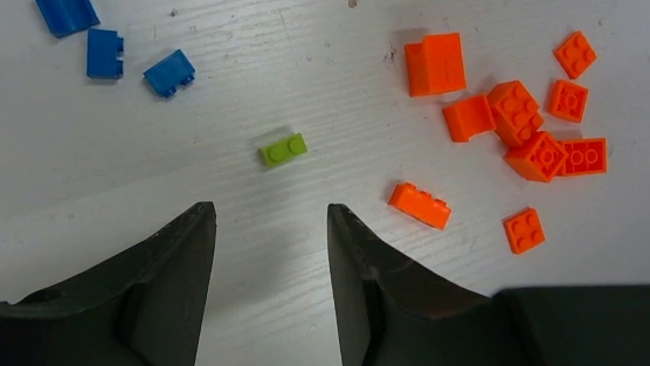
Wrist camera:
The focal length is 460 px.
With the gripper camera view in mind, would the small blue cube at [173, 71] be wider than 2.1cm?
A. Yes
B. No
B
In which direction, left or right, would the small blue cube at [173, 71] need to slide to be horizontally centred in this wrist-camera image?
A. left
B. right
B
